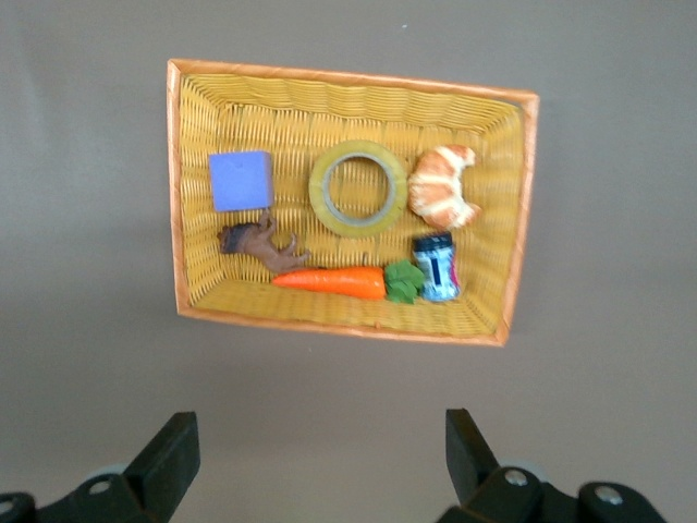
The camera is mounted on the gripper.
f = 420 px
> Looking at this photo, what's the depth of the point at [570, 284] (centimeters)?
54.1 cm.
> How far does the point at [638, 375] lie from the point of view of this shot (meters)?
0.565 m.
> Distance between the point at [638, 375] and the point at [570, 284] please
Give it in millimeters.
165 mm.
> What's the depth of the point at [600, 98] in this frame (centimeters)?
49.3 cm.
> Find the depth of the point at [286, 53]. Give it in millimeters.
492 mm.
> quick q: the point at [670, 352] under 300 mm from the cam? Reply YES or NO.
NO.
